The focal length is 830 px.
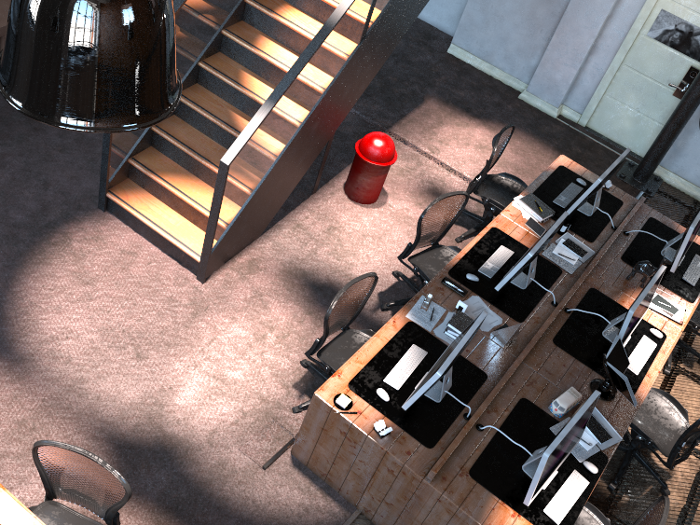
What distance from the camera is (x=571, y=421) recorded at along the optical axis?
5.06 m

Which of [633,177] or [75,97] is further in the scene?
[633,177]

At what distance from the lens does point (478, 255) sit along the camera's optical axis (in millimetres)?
6775

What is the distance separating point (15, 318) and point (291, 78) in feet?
8.89

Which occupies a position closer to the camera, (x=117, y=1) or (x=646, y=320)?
(x=117, y=1)

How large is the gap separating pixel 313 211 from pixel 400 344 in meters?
2.27

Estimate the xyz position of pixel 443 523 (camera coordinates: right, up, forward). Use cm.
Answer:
(58, -163, 525)

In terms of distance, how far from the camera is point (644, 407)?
650 centimetres

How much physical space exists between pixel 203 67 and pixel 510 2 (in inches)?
178

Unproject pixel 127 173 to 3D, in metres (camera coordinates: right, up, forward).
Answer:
(-1.93, 0.77, 7.04)

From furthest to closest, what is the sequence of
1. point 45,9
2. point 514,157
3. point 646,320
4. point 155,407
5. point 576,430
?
point 514,157 > point 646,320 > point 155,407 > point 576,430 > point 45,9

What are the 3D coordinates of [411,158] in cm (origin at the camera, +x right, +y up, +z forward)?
(65, 109, 876)

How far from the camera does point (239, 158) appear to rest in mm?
6060

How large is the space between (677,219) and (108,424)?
658cm

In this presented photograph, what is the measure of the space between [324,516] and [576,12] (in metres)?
6.47

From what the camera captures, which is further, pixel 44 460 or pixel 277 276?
pixel 277 276

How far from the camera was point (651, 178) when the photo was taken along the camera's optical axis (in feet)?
31.8

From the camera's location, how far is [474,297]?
6.43 m

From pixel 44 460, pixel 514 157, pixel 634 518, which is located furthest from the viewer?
pixel 514 157

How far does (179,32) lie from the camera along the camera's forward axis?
6.52 metres

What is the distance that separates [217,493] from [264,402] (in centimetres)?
83

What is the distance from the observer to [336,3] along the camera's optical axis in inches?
272

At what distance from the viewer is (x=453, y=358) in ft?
16.9
